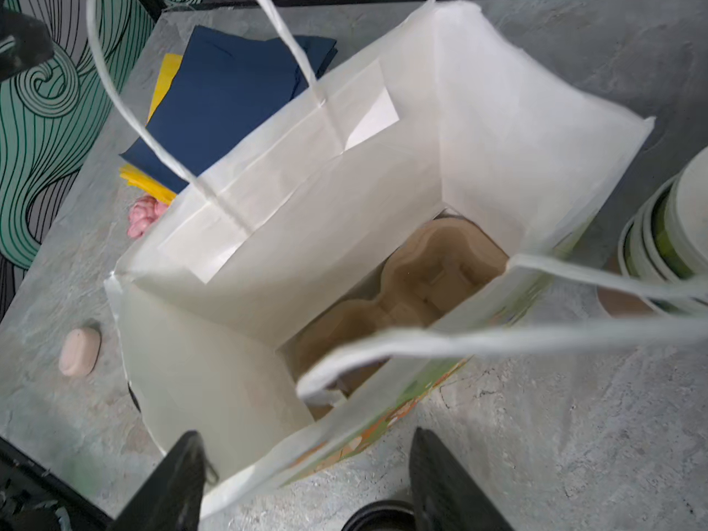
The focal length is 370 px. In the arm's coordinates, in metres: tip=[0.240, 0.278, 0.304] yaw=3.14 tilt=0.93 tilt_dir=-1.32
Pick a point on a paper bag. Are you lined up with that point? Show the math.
Paper bag: pixel (506, 142)
Where the gripper would land, going straight down: (403, 426)
Offset right in the picture ≈ 0.088 m
Offset up in the picture ≈ 0.134 m
Picture right, in the arm's axes = (cos(yaw), sin(yaw)) = (cos(3.14), sin(3.14)) = (-1.000, 0.002)
Picture up, in the arm's axes = (-sin(yaw), cos(yaw)) = (-0.002, -1.000)
Move = offset right × picture right + offset up × picture up = 0.088 × (-1.000, 0.002) + 0.134 × (-0.002, -1.000) = (-0.088, -0.134) m
Goal = tip + move = (0.240, 0.278) + (-0.088, -0.134) = (0.152, 0.144) m
Distance to move = √((-0.088)² + (-0.134)²) = 0.160 m
Lined up (within 0.02 m)? 0.160 ≥ 0.02, so no
